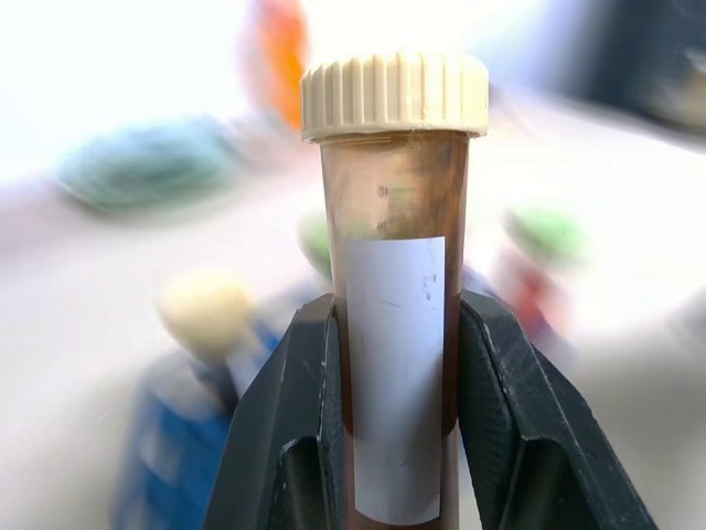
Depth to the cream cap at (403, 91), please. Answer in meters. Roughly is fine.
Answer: I'd estimate 0.06 metres.
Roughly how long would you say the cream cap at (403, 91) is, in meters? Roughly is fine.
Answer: Roughly 0.03 metres at its longest.
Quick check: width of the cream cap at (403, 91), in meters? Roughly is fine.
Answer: It's about 0.01 metres across.
